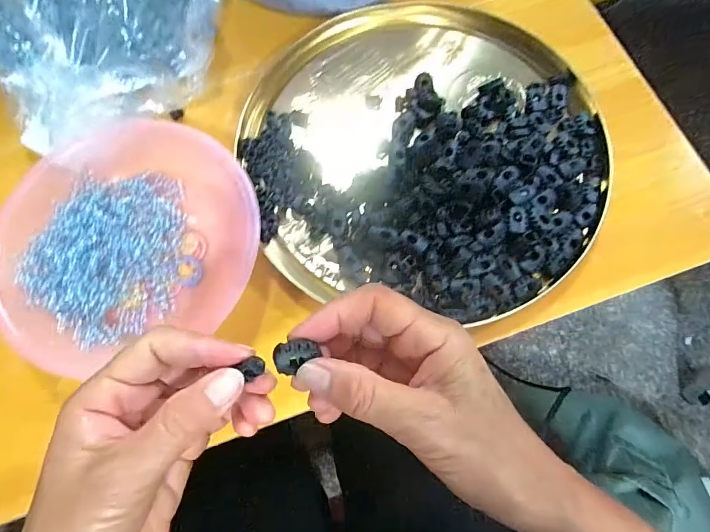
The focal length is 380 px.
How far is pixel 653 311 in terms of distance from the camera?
75.8 centimetres

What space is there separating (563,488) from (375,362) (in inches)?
3.94

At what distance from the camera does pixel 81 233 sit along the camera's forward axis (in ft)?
0.952

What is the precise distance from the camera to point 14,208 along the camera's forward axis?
11.27 inches

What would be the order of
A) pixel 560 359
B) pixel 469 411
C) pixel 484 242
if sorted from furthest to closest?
pixel 560 359 > pixel 484 242 > pixel 469 411

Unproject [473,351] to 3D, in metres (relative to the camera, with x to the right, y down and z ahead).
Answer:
(0.055, 0.040, 0.174)

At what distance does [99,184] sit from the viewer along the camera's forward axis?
308mm

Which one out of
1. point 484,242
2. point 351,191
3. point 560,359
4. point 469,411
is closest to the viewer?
point 469,411

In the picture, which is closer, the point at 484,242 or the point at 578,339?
the point at 484,242

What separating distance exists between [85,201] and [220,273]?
12.0 centimetres

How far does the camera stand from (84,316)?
0.908 ft

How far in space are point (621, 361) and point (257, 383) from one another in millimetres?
796

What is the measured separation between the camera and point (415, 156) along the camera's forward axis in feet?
1.011

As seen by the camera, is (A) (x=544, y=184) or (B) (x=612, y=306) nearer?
(A) (x=544, y=184)

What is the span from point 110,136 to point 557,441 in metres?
0.721

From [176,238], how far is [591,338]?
775 millimetres

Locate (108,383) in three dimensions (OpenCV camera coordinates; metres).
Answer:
(-0.109, 0.052, 0.168)

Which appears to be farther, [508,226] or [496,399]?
[508,226]

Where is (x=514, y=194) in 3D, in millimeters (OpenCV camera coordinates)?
(120, -53, 288)

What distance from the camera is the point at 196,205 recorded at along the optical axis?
312mm

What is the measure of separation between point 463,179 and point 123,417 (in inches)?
10.05

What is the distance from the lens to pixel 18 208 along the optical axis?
0.289 meters

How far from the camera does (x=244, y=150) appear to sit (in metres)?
0.325
